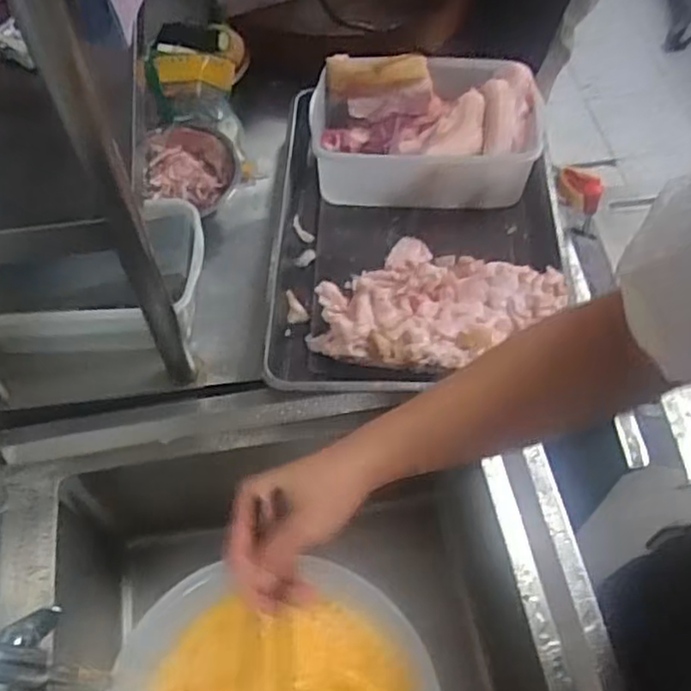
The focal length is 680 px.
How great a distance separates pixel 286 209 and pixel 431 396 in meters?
0.58

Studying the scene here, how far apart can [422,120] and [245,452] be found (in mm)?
630

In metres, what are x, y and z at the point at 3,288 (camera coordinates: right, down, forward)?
(-0.438, -0.072, 0.858)

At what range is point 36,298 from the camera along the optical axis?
2.893 ft

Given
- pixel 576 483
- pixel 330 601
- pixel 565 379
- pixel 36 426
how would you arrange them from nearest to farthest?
pixel 565 379 < pixel 330 601 < pixel 36 426 < pixel 576 483

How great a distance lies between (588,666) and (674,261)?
45.9 cm

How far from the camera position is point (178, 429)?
846 millimetres

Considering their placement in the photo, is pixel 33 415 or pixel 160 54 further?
pixel 160 54

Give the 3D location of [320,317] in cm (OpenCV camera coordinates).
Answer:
(-3.4, -3.6, 90.9)

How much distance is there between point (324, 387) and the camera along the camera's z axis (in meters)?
0.83

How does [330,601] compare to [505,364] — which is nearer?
[505,364]

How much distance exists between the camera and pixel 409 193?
107.9 cm

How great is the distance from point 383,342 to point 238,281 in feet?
0.93

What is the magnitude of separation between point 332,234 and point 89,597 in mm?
663

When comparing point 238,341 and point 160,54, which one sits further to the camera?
point 160,54

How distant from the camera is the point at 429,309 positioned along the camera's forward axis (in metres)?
0.91

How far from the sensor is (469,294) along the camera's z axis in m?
0.92

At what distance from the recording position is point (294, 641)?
58.4 centimetres

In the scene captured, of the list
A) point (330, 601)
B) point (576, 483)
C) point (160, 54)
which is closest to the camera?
point (330, 601)

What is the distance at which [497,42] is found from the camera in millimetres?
1392

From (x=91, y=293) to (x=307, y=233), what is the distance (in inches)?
13.01

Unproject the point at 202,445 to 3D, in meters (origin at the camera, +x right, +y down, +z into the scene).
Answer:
(-0.181, 0.127, 0.841)

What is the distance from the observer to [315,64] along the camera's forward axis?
1249mm
